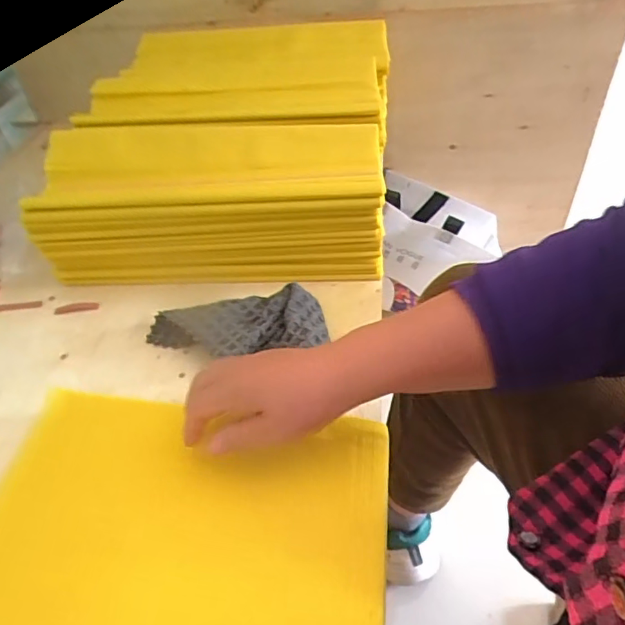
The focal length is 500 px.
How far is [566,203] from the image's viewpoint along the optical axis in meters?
0.950

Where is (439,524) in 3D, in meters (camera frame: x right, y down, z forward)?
(0.175, 0.293, 0.695)

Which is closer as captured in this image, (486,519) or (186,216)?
(186,216)

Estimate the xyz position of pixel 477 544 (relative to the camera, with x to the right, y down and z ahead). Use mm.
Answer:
(226, 317, 688)

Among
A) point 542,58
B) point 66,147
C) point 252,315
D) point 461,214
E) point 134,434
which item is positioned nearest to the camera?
point 134,434

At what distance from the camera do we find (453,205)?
0.926 meters

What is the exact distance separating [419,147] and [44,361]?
2.258ft

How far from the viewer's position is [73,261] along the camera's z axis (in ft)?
1.822

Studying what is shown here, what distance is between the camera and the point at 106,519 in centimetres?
35.7

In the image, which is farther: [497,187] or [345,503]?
[497,187]

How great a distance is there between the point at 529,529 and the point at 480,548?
0.383 m

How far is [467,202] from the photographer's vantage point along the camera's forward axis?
3.079 ft

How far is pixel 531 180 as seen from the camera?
0.920 meters

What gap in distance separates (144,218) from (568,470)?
1.449ft

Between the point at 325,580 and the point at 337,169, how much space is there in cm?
37.5

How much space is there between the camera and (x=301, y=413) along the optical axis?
1.093 feet

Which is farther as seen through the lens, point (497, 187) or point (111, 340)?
point (497, 187)

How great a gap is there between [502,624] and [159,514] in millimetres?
549

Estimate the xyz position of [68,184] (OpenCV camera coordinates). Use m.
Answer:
(-0.274, -0.144, 0.565)

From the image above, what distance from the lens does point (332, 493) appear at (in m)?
0.358

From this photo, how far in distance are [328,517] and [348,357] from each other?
0.112m

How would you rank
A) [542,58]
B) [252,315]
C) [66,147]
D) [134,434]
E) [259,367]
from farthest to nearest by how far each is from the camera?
[542,58] > [66,147] > [252,315] > [134,434] > [259,367]

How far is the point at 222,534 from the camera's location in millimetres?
345
